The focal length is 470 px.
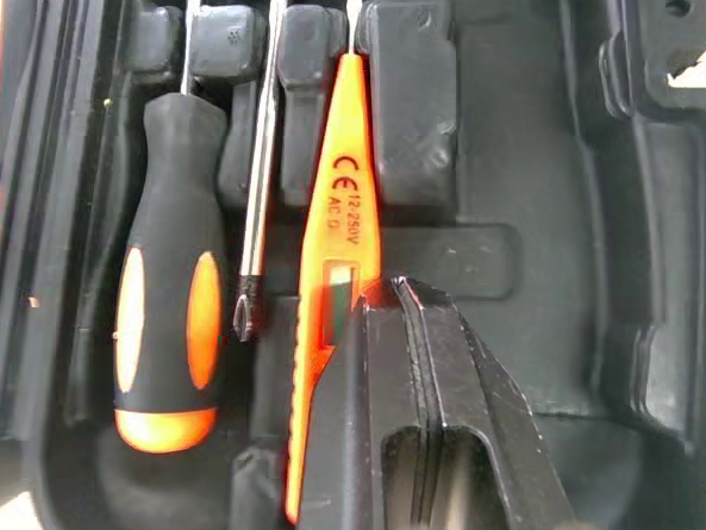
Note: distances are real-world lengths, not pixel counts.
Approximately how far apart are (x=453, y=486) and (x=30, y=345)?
3.78 inches

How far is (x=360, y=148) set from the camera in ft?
0.348

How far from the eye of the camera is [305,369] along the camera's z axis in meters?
0.097

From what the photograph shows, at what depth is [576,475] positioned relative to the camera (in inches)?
4.04

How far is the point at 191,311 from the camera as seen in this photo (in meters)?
0.103

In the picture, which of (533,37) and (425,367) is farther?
(533,37)

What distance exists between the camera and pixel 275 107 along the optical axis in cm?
11.4

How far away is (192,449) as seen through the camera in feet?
0.372

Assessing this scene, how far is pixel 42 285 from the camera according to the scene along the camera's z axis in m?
0.106

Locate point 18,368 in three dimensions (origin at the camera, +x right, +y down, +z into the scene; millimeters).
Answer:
(-75, 23, 104)

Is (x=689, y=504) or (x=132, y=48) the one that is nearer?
(x=689, y=504)

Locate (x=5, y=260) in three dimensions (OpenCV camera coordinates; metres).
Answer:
(-0.080, -0.001, 0.108)

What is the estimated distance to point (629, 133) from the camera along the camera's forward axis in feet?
0.324

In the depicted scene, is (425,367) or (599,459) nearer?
(425,367)

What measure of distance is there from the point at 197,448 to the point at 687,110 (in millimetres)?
131

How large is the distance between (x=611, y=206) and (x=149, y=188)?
108 millimetres

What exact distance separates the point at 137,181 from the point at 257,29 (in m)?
0.048

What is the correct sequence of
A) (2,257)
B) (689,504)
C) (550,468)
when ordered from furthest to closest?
(2,257), (689,504), (550,468)

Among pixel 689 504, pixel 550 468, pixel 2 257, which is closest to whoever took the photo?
pixel 550 468

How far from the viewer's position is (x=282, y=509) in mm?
94

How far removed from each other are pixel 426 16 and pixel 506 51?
2.8cm

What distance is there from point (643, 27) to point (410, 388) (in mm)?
91

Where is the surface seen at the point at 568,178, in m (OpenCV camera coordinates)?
(0.053, -0.021, 0.115)
